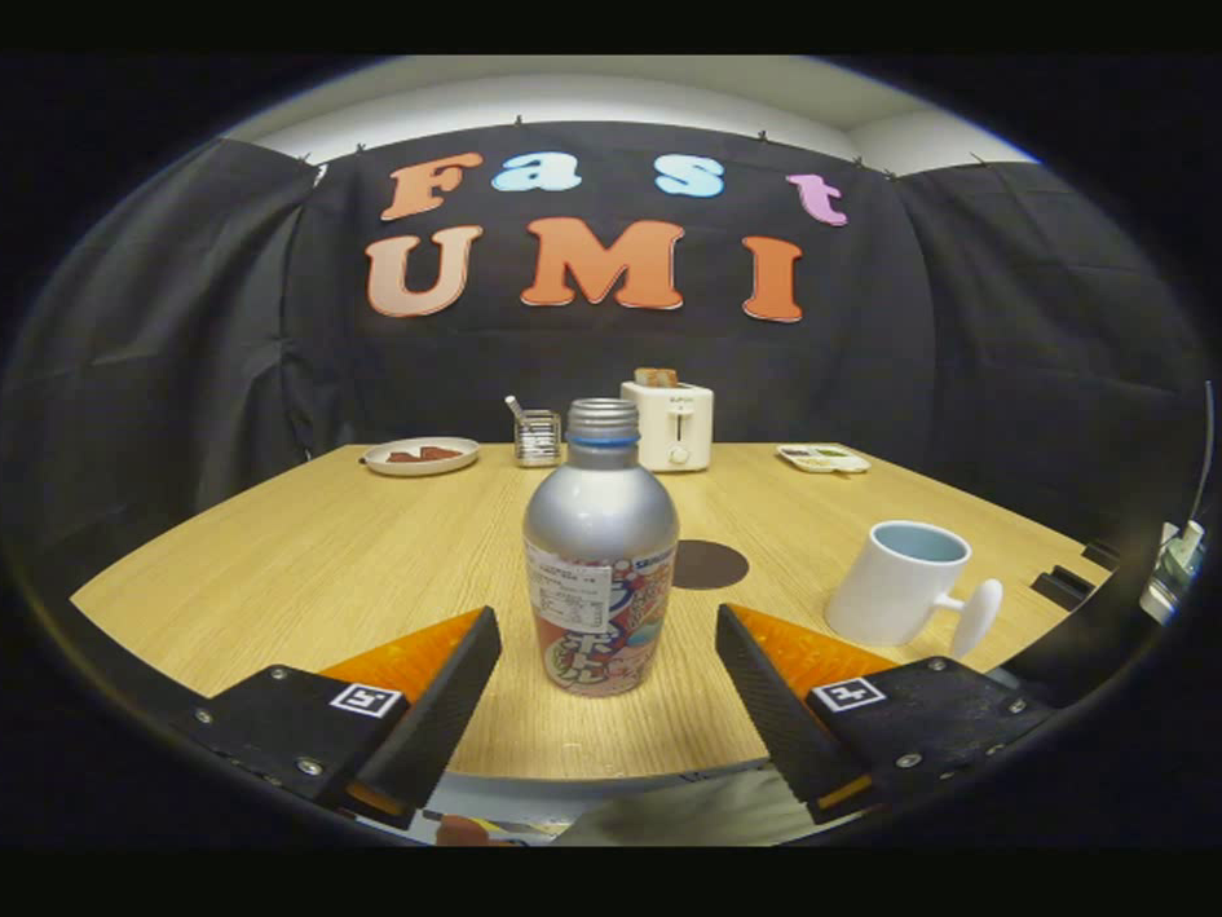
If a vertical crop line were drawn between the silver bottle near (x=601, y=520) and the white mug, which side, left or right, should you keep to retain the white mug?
right
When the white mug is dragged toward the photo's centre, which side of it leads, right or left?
left
